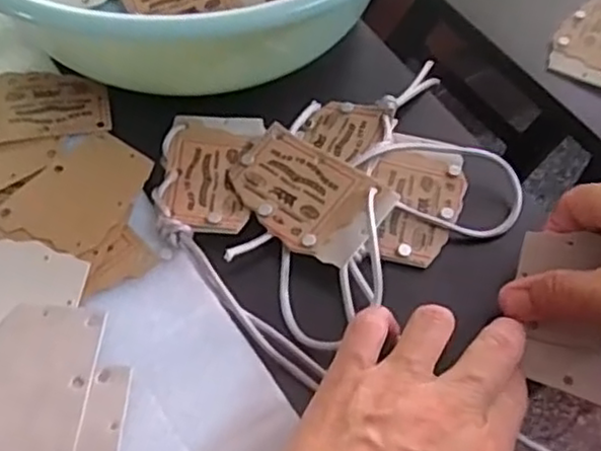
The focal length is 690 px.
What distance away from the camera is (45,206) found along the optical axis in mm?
363

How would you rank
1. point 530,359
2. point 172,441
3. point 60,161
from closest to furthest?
point 172,441 < point 530,359 < point 60,161

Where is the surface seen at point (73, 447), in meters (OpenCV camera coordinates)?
(-0.098, 0.096, 0.295)

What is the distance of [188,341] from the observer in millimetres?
327

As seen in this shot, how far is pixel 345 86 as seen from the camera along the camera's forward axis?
1.503 feet

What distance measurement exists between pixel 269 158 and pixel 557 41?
0.215m

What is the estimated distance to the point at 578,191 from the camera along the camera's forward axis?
13.32 inches

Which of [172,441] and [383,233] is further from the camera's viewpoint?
[383,233]

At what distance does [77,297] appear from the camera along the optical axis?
334mm

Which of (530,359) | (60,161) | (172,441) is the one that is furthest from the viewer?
(60,161)

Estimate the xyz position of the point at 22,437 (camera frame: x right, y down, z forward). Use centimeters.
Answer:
(-11.9, 9.1, 29.5)

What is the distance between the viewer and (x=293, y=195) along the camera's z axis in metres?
0.368

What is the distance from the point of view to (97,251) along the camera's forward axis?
0.348 meters

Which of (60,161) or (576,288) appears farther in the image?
(60,161)

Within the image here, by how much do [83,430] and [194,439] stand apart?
0.048m

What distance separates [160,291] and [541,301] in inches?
7.14

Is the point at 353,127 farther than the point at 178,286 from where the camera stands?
Yes

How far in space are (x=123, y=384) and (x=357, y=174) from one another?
0.158 meters

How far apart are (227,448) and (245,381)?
0.031 meters

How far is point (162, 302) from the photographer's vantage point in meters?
0.336

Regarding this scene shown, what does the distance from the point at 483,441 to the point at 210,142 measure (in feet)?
0.738

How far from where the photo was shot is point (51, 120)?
395mm

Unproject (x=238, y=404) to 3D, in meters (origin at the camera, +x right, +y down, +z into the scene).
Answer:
(-0.028, 0.081, 0.311)
